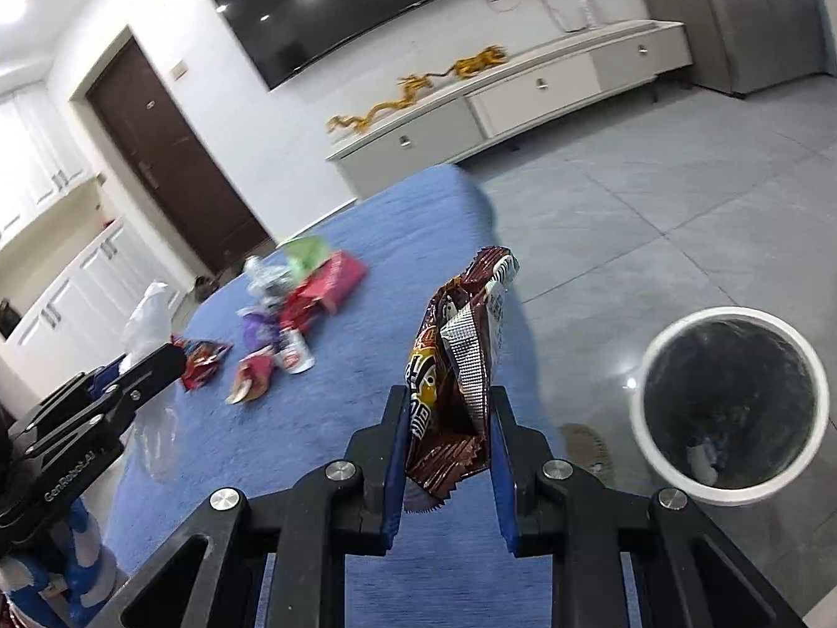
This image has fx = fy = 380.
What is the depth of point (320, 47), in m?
1.371
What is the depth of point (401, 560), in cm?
17.0
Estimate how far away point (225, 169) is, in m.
1.684
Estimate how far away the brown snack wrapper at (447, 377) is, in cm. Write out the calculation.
Real size: about 2.7 cm
Endpoints: (406, 371), (490, 384)
Apparent size = sqrt((490 - 406)^2 + (384 - 371)^2) = 85 px
Distance = focal length * real size / apparent size = 380 * 2.7 / 85 = 12.1 cm
